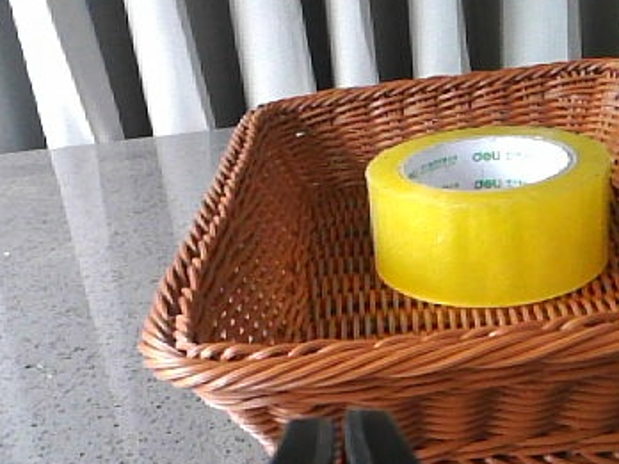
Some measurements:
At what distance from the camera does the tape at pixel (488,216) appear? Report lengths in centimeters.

about 36.6 centimeters

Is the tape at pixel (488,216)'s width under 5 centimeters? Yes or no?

no

